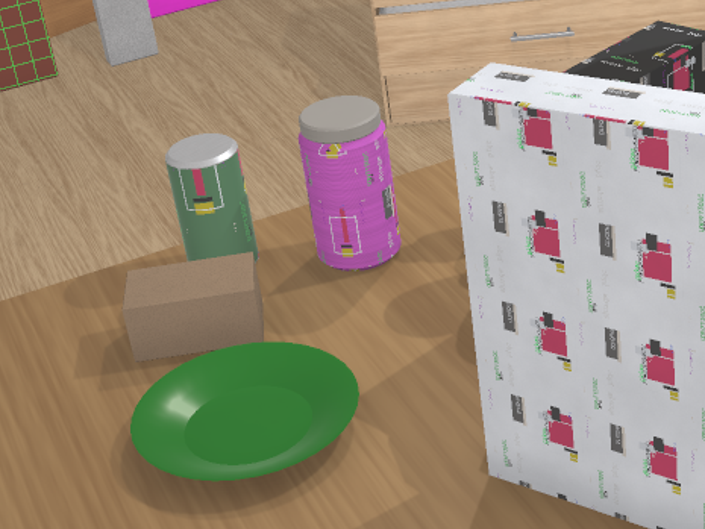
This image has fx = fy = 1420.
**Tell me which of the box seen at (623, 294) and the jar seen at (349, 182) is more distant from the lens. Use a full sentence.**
Looking at the box seen at (623, 294) and the jar seen at (349, 182), the one further back is the jar.

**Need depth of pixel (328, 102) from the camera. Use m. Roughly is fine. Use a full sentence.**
The estimated depth of pixel (328, 102) from the camera is 1.3 meters.

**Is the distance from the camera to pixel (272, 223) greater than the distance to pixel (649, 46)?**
yes

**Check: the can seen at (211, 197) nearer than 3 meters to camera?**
yes

